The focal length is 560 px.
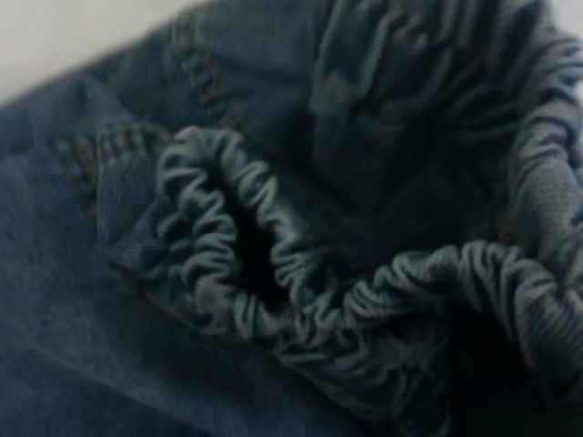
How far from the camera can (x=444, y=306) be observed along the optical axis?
112 mm

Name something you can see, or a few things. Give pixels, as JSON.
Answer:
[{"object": "gathered waistband", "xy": [273, 300]}]
